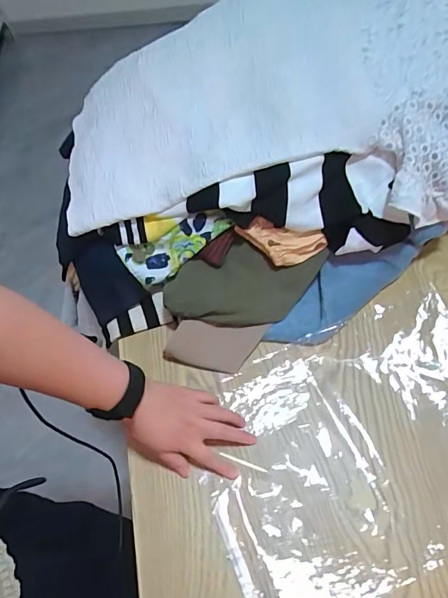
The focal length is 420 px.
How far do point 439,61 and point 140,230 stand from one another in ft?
1.449

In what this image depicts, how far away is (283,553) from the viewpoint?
44.8 cm

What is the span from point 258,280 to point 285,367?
12.2 cm

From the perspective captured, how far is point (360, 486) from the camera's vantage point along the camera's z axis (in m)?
0.478

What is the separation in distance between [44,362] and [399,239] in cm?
45.9

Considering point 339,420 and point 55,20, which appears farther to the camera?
point 55,20

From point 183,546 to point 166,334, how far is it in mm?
269

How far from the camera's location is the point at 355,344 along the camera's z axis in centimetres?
55.8

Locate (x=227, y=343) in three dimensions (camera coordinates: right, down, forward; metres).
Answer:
(0.004, 0.063, 0.569)

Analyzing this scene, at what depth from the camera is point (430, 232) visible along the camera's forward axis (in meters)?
0.587

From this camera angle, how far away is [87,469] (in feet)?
3.969

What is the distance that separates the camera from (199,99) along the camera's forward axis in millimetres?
601

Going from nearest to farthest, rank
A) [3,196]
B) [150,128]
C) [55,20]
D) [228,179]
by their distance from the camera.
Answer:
[228,179] < [150,128] < [3,196] < [55,20]

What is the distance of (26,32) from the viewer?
2335 millimetres

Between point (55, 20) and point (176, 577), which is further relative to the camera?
point (55, 20)

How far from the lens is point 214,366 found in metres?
0.561

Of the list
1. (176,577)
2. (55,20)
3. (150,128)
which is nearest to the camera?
(176,577)

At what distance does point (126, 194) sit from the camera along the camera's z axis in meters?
0.578

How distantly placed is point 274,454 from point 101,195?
0.412 m

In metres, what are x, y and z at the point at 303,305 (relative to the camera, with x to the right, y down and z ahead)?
(0.111, 0.011, 0.590)

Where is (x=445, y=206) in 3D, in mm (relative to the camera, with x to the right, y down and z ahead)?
(287, -117, 561)

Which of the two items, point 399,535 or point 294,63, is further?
point 294,63

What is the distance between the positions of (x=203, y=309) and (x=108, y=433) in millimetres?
790
